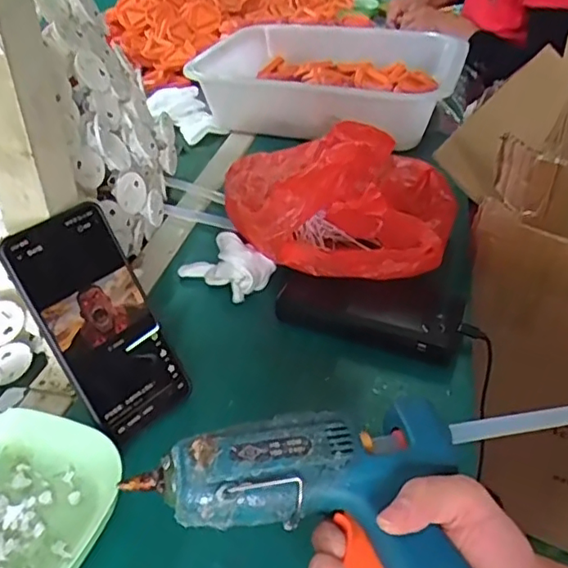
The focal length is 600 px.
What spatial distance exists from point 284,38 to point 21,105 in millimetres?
805

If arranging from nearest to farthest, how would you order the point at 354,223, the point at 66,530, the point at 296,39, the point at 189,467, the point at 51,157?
the point at 189,467, the point at 66,530, the point at 51,157, the point at 354,223, the point at 296,39

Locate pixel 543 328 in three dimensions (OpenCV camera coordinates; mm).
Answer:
(253, 43, 584)

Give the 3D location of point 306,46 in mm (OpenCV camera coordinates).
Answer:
(41, -432, 1088)

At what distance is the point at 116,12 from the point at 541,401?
4.000ft

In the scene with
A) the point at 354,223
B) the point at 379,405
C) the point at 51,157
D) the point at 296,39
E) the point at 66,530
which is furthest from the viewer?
the point at 296,39

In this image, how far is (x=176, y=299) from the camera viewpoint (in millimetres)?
601

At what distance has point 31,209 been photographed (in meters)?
0.415

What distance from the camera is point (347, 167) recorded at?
1.732ft

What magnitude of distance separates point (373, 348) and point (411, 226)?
0.145 m

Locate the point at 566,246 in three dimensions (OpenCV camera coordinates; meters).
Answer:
(0.250, -0.033, 0.531)

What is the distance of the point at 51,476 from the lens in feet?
1.344

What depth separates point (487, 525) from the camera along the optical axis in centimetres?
29.6

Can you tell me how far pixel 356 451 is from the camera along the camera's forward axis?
31.8 centimetres

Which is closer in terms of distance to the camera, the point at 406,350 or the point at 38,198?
the point at 38,198

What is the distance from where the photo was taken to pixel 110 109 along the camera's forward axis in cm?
59.8

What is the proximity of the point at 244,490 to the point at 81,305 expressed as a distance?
0.194 metres

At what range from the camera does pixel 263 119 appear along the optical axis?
0.911 metres

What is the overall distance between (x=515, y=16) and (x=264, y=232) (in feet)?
2.702

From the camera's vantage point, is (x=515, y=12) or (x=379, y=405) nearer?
(x=379, y=405)

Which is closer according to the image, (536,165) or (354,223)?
(536,165)

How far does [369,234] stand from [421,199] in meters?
0.112

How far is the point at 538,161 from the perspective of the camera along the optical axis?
19.34 inches
